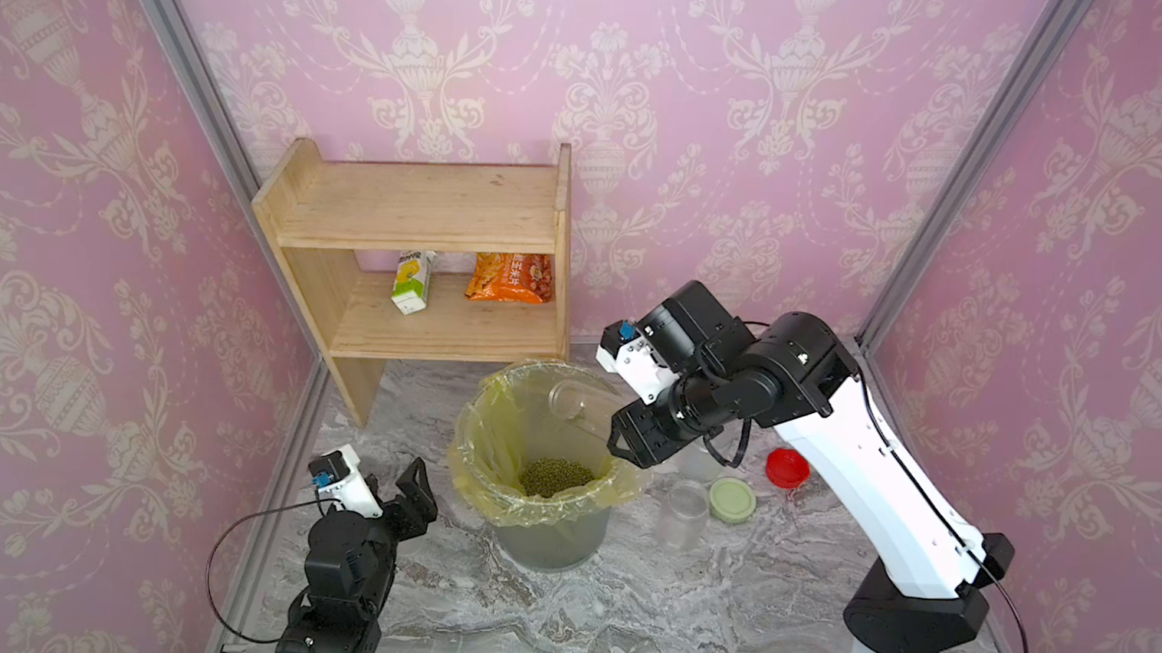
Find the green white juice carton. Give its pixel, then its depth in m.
(411, 290), 0.943 m
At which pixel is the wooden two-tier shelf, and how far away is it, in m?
(313, 208), 0.803 m
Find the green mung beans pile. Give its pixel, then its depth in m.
(545, 477), 0.975 m
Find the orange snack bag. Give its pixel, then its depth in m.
(497, 277), 0.970 m
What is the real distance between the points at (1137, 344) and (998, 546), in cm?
46.4
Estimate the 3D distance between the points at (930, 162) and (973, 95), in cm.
10.7
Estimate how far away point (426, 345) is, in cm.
93.0
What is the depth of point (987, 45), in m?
0.812
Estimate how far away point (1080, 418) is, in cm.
76.2
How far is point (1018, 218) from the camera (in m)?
0.868
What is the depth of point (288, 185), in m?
0.784
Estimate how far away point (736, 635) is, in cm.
84.6
